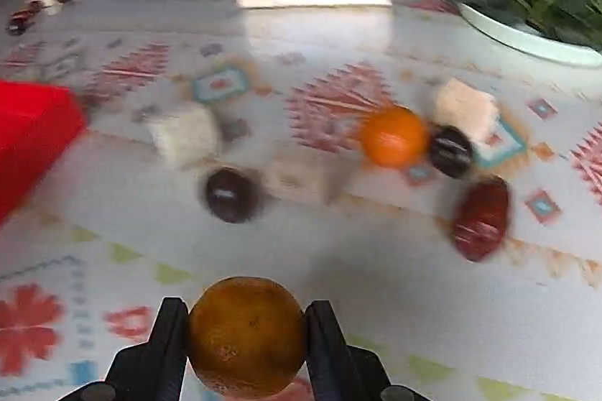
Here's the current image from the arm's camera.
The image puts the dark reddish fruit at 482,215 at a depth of 17 cm.
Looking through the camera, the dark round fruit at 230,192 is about 21 cm away.
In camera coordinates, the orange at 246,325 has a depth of 11 cm.
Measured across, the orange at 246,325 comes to 3 cm.
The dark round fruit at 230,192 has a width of 3 cm.
